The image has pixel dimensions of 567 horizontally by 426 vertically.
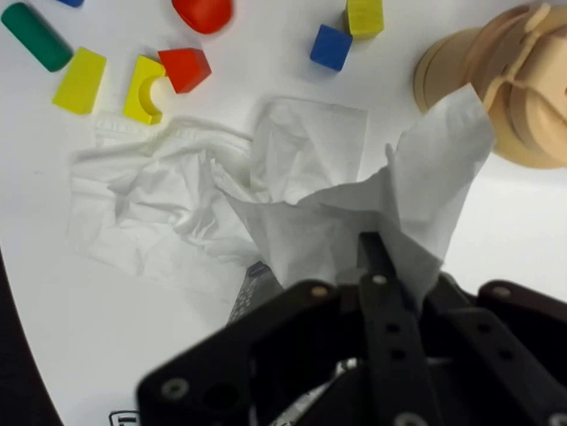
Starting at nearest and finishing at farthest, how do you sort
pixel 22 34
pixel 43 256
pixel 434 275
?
1. pixel 434 275
2. pixel 22 34
3. pixel 43 256

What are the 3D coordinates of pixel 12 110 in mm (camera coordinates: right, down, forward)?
(-288, -109, 474)

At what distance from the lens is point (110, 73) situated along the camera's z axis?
460 millimetres

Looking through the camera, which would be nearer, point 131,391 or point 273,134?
point 273,134

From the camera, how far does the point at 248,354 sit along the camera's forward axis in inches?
3.74

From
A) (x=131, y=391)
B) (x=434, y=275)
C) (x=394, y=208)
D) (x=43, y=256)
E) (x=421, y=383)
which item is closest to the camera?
(x=421, y=383)

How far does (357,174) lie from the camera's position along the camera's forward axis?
1.534 ft

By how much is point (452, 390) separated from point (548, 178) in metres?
0.450

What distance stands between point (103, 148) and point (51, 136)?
0.185ft

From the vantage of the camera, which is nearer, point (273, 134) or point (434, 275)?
point (434, 275)

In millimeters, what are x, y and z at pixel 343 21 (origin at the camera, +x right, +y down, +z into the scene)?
(58, -183, 415)

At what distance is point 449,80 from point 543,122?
0.123 meters

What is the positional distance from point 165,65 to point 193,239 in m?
0.172

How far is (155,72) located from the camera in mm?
429

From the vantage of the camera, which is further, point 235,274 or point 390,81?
point 235,274

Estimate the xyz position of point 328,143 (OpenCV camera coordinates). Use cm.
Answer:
(4.8, -7.4, 45.7)

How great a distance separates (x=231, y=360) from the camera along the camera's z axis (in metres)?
0.094

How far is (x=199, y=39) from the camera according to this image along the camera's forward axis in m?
0.442

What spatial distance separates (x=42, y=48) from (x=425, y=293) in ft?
1.492

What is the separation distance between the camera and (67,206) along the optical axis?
19.65 inches

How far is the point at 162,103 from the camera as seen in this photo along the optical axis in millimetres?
463

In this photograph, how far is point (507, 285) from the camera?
0.119 meters

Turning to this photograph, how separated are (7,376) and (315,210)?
1.681 meters
